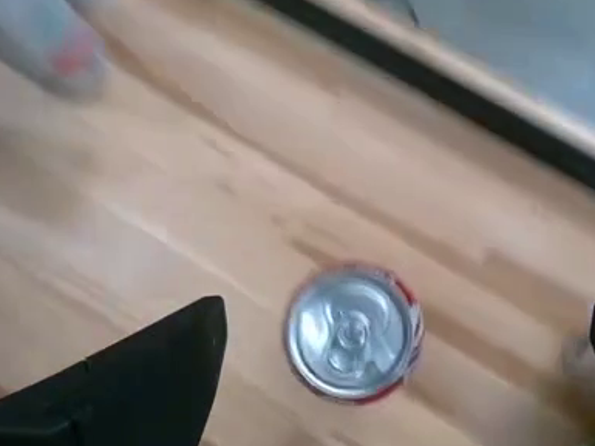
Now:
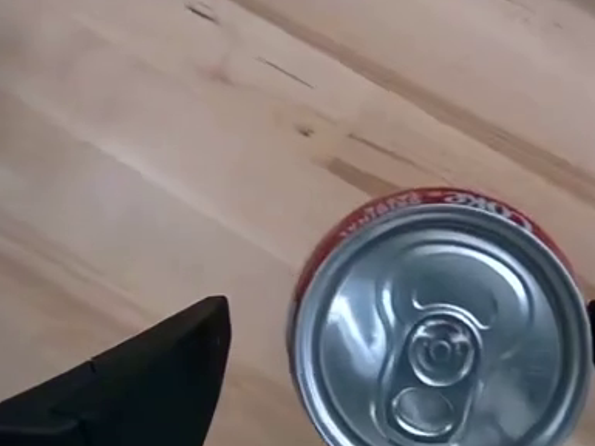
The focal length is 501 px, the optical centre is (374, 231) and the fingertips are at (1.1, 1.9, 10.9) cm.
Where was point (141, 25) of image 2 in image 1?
[173, 152]
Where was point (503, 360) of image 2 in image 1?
[378, 338]
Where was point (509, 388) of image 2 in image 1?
[380, 350]
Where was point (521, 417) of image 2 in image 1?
[385, 363]
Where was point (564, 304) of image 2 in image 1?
[406, 318]
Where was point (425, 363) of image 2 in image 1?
[344, 337]
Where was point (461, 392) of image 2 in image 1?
[360, 350]
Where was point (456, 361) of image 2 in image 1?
[357, 337]
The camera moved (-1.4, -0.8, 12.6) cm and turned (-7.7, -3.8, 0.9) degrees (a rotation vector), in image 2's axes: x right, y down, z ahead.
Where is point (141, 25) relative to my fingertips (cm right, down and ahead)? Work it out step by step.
Match in image 1: (173, 152)
Lens distortion: small
Without the rotation = (173, 152) rotated by (7.7, 3.8, -0.9) degrees = (204, 87)
Shift in x = 204 − 141 = 63 px
Pixels from centre = 204 − 374 = -170 px
Depth = (focal length × move right − pixels from centre × move ahead) ÷ shift = (501 × (-1.4) − (-170) × 12.6) ÷ 63 = (-701.4 − (-2142)) ÷ 63 = 1440.6 ÷ 63 = 22.9 cm
Right of the camera ≈ -10.8 cm
Down from the camera ≈ -9.5 cm
From the fingertips = (right, down, depth) − fingertips = (-10.8, -9.5, 22.9) − (1.1, 1.9, 10.9) = (-11.9, -11.4, 12.0) cm
Between the fingers? no
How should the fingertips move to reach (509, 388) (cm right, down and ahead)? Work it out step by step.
Match in image 1: (380, 350)
Lens distortion: small
Without the rotation = (380, 350) rotated by (7.7, 3.8, -0.9) degrees = (414, 281)
Shift in y = 281 − 388 = -107 px
Pixels from centre = 281 − 231 = 50 px
Depth = (focal length × move down − pixels from centre × move ahead) ÷ shift = (501 × (-0.8) − 50 × 12.6) ÷ (-107) = (-400.8 − 630) ÷ (-107) = -1030.8 ÷ (-107) = 9.6 cm
Right of the camera = (x − centre x) × depth ÷ focal length = (509 − 374) × 9.6 ÷ 501 = 2.6 cm
Down from the camera = (y − centre y) × depth ÷ focal length = (388 − 231) × 9.6 ÷ 501 = 3.0 cm
From the fingertips = (right, down, depth) − fingertips = (2.6, 3.0, 9.6) − (1.1, 1.9, 10.9) = (1.5, 1.1, -1.3) cm
Between the fingers? yes
